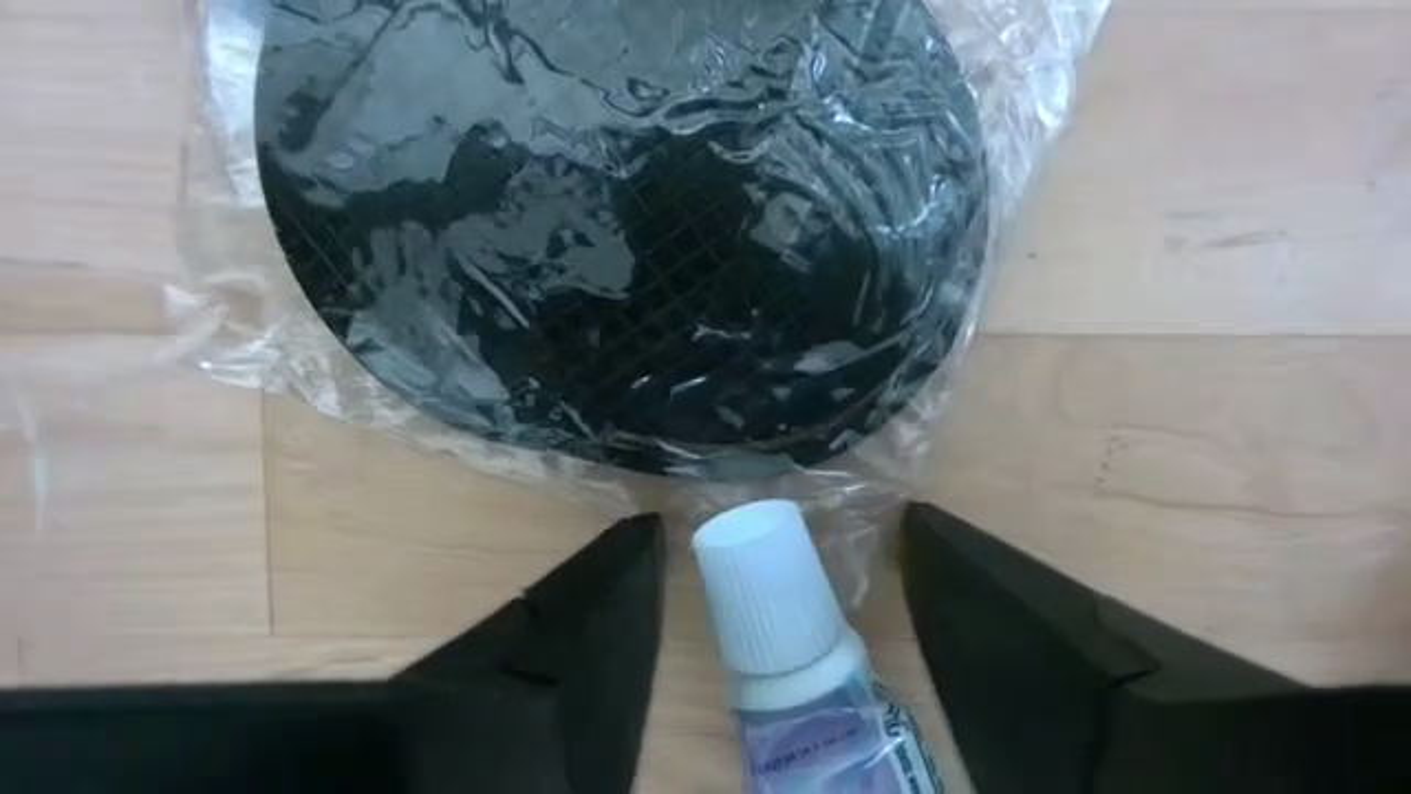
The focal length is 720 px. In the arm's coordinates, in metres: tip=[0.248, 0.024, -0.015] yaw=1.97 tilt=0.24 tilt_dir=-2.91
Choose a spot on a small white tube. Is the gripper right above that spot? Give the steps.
Small white tube: pixel (777, 640)
Going straight down, the gripper lands at: (777, 528)
Error right in the picture ≈ -0.003 m
Error up in the picture ≈ -0.007 m
Picture right, in the arm's axes = (cos(yaw), sin(yaw)) = (cos(1.97), sin(1.97)) = (-0.389, 0.921)
Picture up, in the arm's axes = (-sin(yaw), cos(yaw)) = (-0.921, -0.389)
Move = error right * picture right + error up * picture up = -0.003 * (-0.389, 0.921) + (-0.007) * (-0.921, -0.389) = (0.008, 0.000) m
Goal = tip + move = (0.248, 0.024) + (0.008, 0.000) = (0.256, 0.024) m
Distance to move = sqrt(0.008^2 + 0.000^2) = 0.008 m
Lined up (within 0.02 m)? 0.008 < 0.02, so yes
